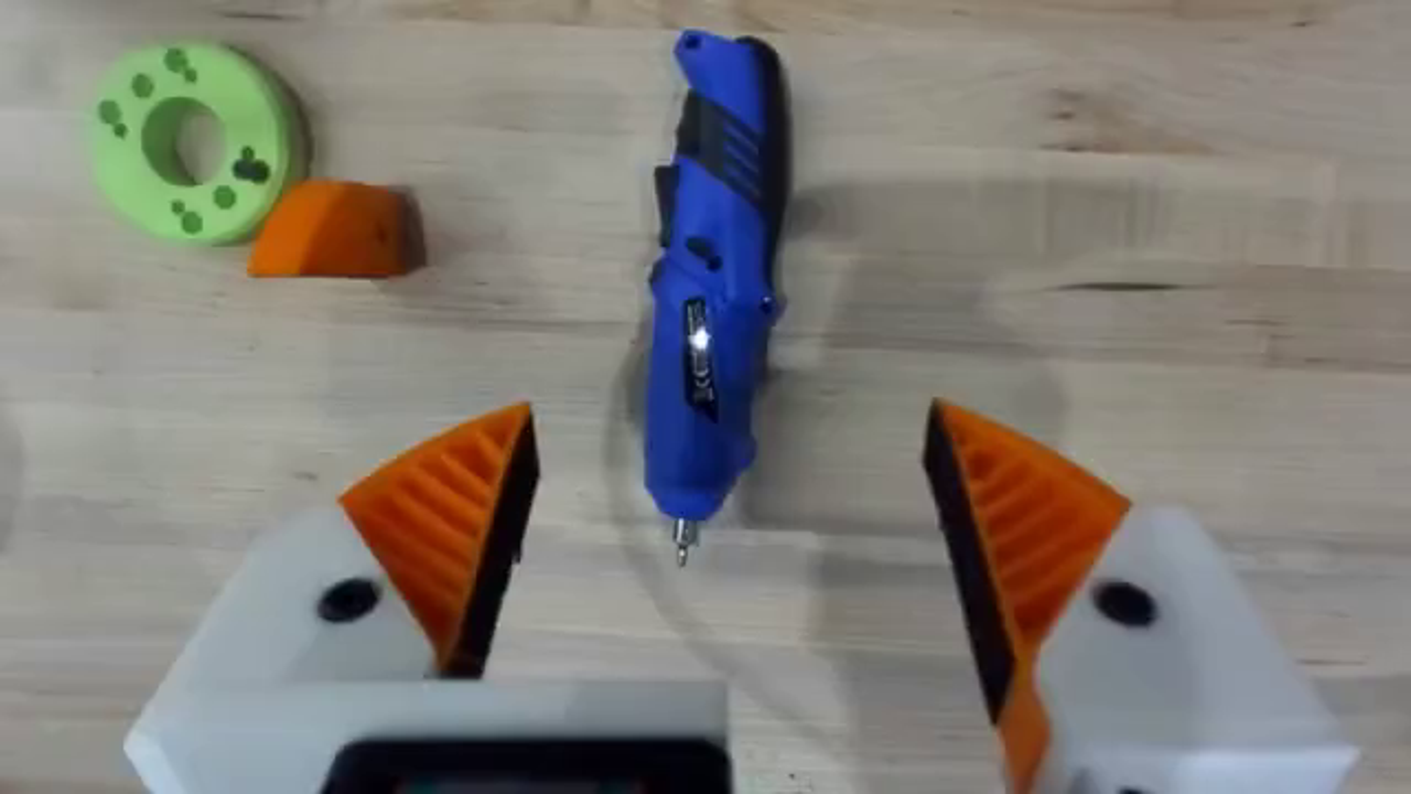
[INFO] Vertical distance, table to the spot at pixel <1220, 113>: 0.000 meters
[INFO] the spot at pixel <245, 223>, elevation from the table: 0.020 meters
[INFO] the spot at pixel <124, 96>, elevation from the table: 0.021 meters
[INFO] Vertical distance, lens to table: 0.371 meters
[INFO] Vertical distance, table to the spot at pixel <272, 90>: 0.016 meters
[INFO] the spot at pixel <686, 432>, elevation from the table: 0.044 meters
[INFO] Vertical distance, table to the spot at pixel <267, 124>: 0.020 meters
